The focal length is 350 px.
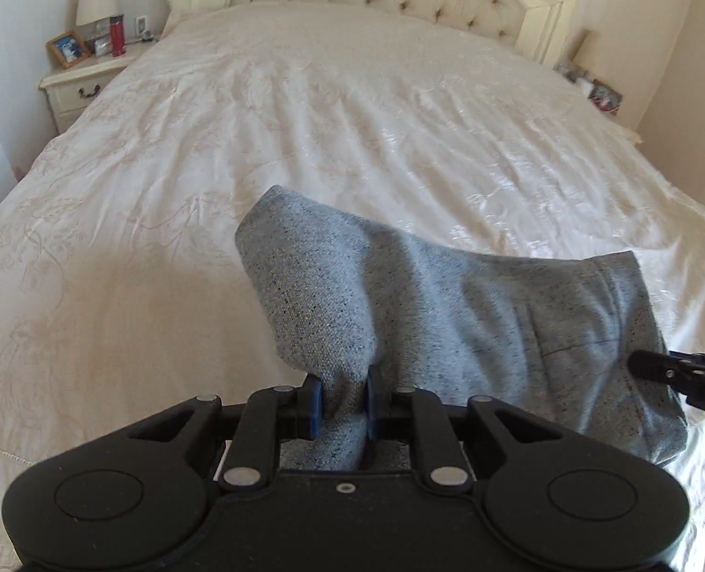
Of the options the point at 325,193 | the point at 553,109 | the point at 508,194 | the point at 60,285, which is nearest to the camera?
the point at 60,285

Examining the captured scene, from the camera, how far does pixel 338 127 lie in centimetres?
56.3

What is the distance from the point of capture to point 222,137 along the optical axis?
0.498 meters

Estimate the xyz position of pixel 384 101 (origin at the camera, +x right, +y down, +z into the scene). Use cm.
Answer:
(6.7, -38.9, 67.2)

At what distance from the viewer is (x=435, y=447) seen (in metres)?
0.070

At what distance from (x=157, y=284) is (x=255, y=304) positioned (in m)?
0.106

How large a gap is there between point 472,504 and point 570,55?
7.421ft

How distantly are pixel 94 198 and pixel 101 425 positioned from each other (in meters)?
0.313

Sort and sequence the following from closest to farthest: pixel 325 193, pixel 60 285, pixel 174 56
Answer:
pixel 60 285 < pixel 325 193 < pixel 174 56

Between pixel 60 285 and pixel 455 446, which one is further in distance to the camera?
pixel 60 285

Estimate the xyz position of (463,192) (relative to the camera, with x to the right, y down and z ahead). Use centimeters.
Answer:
(16.4, -13.9, 49.3)

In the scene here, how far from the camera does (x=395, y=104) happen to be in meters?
0.677

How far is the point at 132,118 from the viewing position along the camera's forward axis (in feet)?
1.728

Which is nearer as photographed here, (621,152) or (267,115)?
(267,115)

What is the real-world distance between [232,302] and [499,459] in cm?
28.8

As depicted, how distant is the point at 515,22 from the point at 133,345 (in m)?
1.949

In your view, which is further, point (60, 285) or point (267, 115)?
point (267, 115)

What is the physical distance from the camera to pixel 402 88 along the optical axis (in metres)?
0.746

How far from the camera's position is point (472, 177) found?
526 millimetres

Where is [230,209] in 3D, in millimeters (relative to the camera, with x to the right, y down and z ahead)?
(-144, -91, 394)

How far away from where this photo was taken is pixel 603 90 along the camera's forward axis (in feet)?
4.799

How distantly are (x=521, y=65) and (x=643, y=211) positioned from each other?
91.0 cm

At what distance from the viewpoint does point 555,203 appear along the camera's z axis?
0.535m
